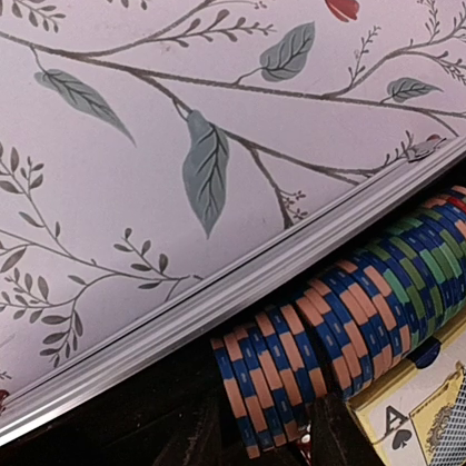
Question: With the camera turning rightward, would whatever is at the centre of the current view leave the shot later or earlier than the boxed deck seen at <436, 408>?
Answer: earlier

Question: To back away from the boxed deck seen at <436, 408>, should the gripper move toward the left or right side of the image?
Answer: left

Question: Using top-left origin pixel coordinates, which of the poker chips seen at <369, 298> or the boxed deck seen at <436, 408> has the maximum vertical coordinate?
Answer: the boxed deck

Question: If the poker chips seen at <369, 298> had to be moved to sit on the centre marker, should it go left or right?
Answer: left

